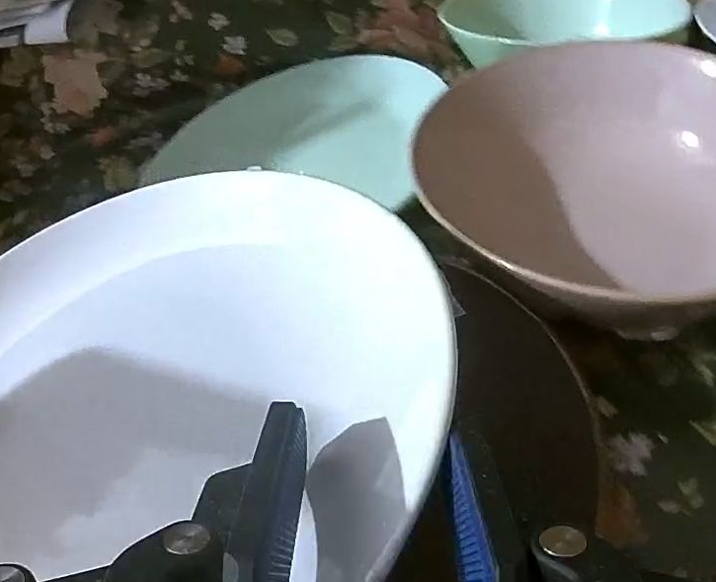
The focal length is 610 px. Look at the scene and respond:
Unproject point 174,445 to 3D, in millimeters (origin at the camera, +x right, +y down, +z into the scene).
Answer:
(-47, 40, 149)

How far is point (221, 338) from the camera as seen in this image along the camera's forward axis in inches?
6.41

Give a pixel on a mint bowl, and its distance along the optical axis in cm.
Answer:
(568, 17), 35.5 cm

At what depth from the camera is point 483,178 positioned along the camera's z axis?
0.236 m

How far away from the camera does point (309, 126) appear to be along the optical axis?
0.354 meters

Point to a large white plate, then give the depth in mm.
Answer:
[143, 354], 173 mm

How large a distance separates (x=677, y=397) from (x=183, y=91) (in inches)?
14.27

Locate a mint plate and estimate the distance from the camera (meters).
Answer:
(304, 124), 0.357 meters

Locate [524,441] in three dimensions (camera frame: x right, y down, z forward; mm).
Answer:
(46, 42, 162)

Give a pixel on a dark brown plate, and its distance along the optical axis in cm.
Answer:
(520,410), 16.9 cm

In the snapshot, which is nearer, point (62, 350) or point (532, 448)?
point (532, 448)

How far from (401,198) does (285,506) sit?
0.193 m

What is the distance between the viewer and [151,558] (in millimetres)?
75

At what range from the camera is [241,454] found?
137 mm

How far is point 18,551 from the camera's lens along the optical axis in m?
0.139

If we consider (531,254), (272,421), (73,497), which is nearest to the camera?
(272,421)

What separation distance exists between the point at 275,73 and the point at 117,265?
0.228 m

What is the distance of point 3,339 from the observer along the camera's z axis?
0.196 meters

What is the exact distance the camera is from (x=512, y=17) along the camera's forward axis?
0.363 m

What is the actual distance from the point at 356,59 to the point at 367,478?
0.309 meters

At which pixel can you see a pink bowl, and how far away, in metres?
[628,185], 0.243 metres

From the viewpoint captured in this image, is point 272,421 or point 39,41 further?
point 39,41
